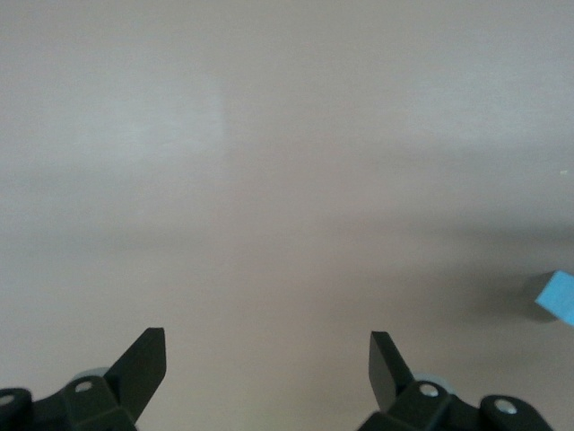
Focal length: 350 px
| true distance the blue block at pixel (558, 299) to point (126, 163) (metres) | 0.66 |
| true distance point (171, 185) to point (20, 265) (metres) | 0.29 |
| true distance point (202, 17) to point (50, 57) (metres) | 0.23 |
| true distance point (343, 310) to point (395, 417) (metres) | 0.47 |
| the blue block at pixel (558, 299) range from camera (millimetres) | 497 |
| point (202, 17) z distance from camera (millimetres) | 470 |
